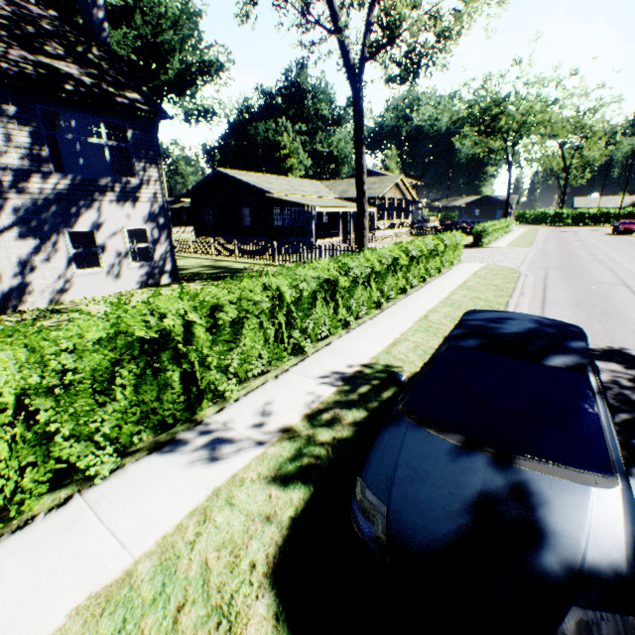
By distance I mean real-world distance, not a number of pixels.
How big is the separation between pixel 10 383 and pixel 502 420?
4413 millimetres

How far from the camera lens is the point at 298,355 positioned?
6707 millimetres

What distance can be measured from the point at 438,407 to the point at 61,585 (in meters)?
3.51

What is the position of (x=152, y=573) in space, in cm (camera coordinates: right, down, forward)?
(-138, 215, 266)

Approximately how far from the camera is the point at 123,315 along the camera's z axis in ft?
13.9

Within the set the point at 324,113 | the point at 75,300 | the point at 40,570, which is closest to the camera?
the point at 40,570

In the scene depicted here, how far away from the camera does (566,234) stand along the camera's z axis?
133ft

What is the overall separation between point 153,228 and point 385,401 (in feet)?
42.7

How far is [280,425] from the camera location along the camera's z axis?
178 inches

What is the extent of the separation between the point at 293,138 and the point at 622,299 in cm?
5886

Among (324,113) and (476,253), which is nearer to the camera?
(476,253)

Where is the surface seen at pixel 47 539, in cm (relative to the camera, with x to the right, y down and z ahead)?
(-252, 206, 296)

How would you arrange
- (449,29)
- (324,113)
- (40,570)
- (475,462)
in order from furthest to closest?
1. (324,113)
2. (449,29)
3. (40,570)
4. (475,462)

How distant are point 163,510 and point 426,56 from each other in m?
19.2

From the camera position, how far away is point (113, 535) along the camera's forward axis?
117 inches

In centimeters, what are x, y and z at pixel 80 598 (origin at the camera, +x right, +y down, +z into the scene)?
(-186, 221, 249)

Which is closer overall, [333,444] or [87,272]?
[333,444]

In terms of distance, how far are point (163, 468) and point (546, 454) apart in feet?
12.8

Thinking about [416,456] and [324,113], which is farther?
[324,113]

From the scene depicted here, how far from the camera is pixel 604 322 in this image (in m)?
8.70

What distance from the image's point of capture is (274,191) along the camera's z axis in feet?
82.3

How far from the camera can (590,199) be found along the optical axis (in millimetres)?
73125

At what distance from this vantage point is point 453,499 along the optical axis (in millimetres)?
2254
